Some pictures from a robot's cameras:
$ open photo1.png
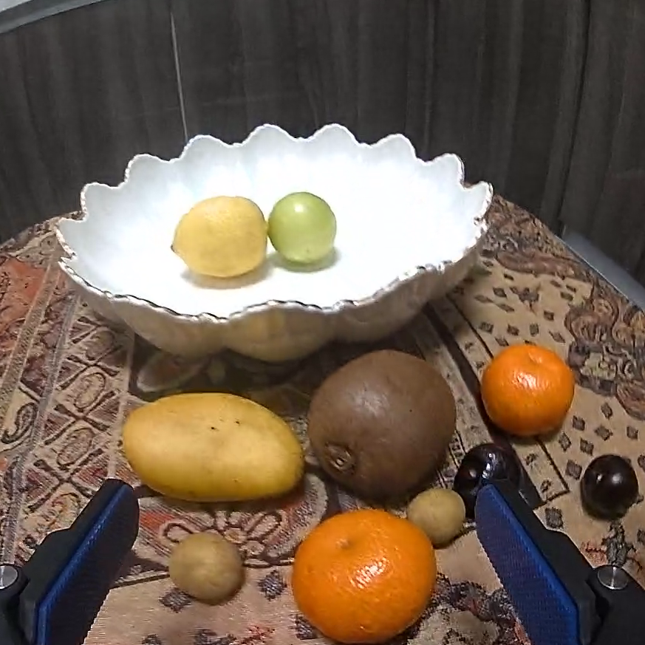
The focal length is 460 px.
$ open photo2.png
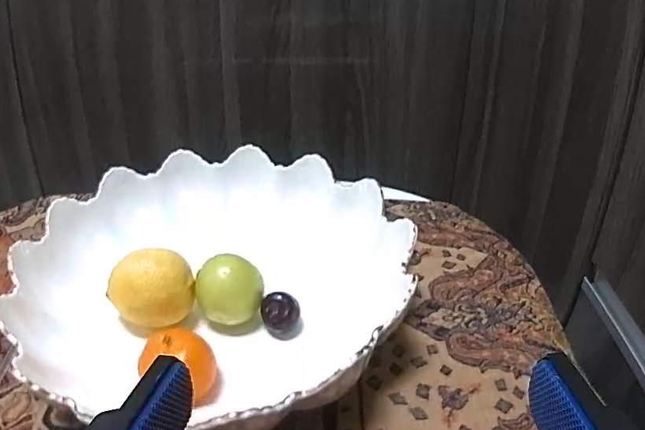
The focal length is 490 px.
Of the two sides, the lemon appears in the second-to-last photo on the left.
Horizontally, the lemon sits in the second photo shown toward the left.
